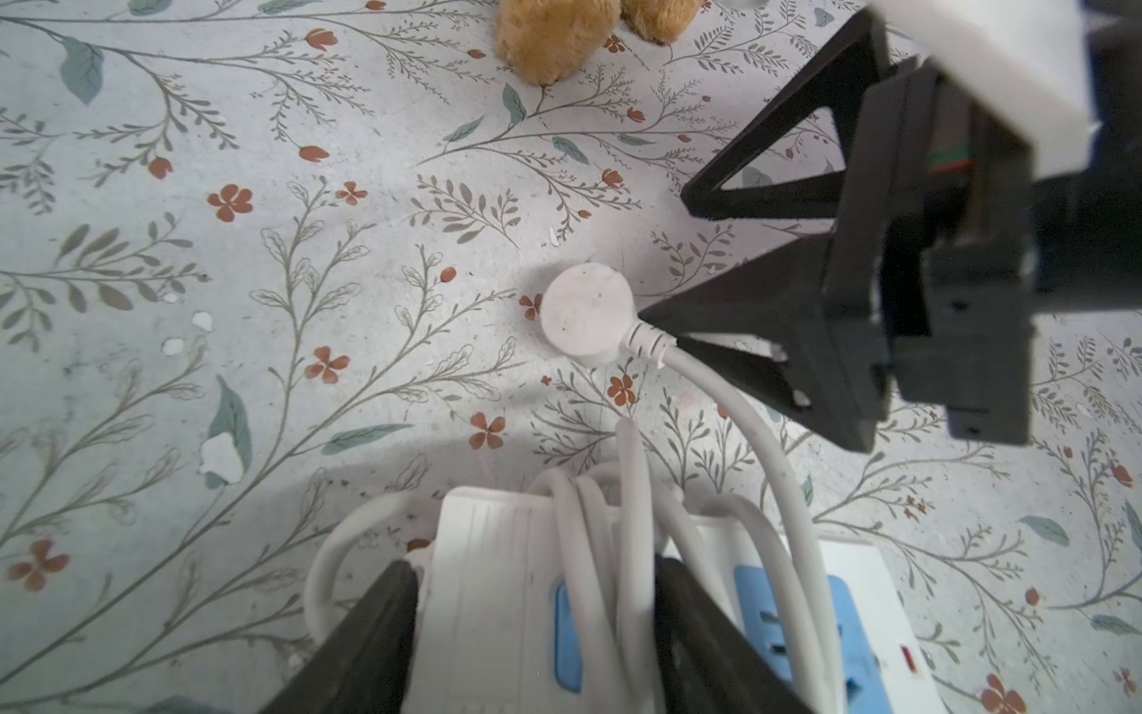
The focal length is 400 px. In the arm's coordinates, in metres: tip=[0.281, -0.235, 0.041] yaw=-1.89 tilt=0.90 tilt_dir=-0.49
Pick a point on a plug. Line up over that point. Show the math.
Plug: pixel (583, 312)
Where the gripper would land: (544, 579)
Error right in the picture ≈ 0.019 m
Error up in the picture ≈ 0.082 m
Picture right, in the arm's axes = (cos(yaw), sin(yaw)) = (cos(-1.89), sin(-1.89)) = (-0.314, -0.949)
Picture up, in the arm's axes = (-sin(yaw), cos(yaw)) = (0.949, -0.314)
Move = error right × picture right + error up × picture up = 0.019 × (-0.314, -0.949) + 0.082 × (0.949, -0.314) = (0.072, -0.044) m
Target = tip + move = (0.281, -0.235) + (0.072, -0.044) = (0.353, -0.279) m
Length of the move = √(0.072² + (-0.044)²) = 0.084 m
Already lined up (within 0.02 m)? 0.084 ≥ 0.02, so no
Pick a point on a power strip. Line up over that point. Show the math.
Power strip: pixel (488, 575)
Where the gripper would land: (544, 579)
Error right in the picture ≈ -0.013 m
Error up in the picture ≈ 0.002 m
Picture right, in the arm's axes = (cos(yaw), sin(yaw)) = (cos(-1.89), sin(-1.89)) = (-0.314, -0.949)
Picture up, in the arm's axes = (-sin(yaw), cos(yaw)) = (0.949, -0.314)
Move = error right × picture right + error up × picture up = -0.013 × (-0.314, -0.949) + 0.002 × (0.949, -0.314) = (0.006, 0.012) m
Target = tip + move = (0.281, -0.235) + (0.006, 0.012) = (0.287, -0.223) m
Length of the move = √(0.006² + 0.012²) = 0.013 m
Already lined up (within 0.02 m)? 0.013 < 0.02, so yes
